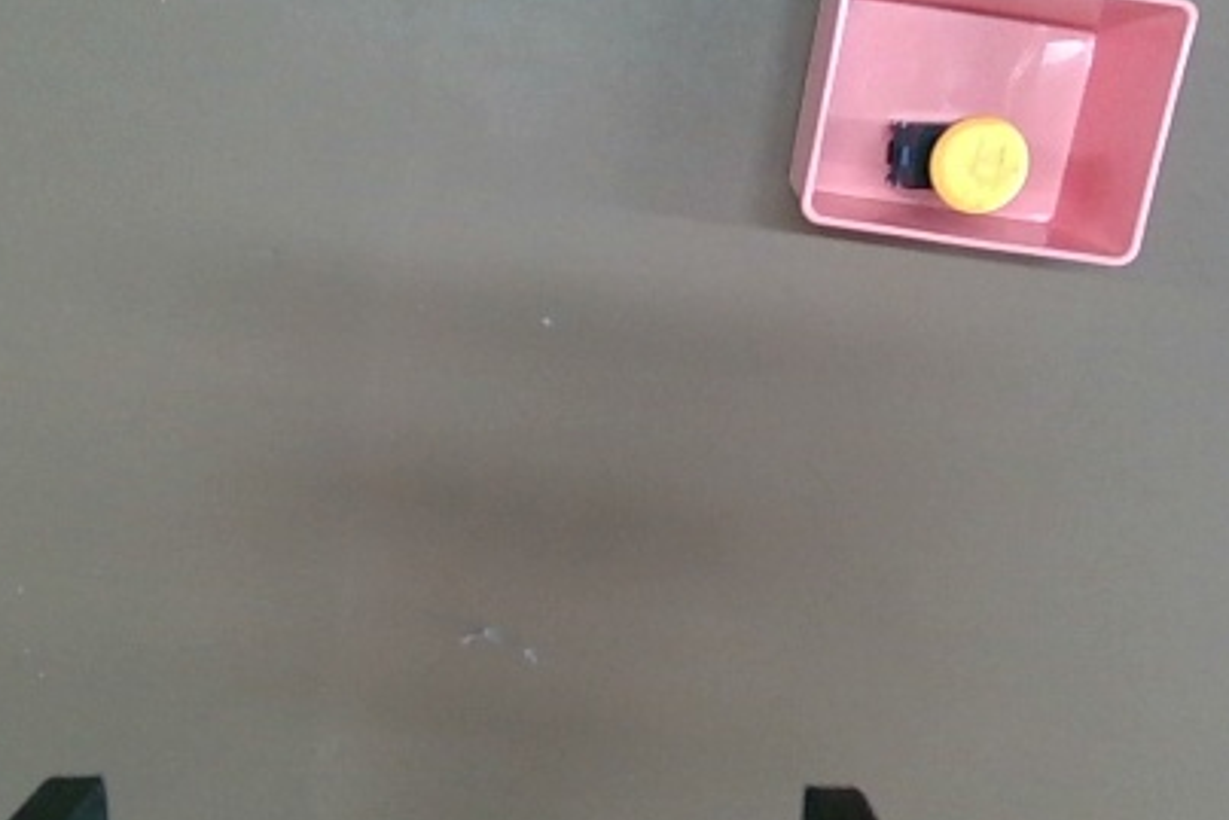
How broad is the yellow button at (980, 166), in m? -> 0.040 m.
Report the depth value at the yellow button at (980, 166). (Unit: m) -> 0.470 m.
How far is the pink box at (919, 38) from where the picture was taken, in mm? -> 537 mm.
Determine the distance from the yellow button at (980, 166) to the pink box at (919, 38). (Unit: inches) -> 3.9 in.
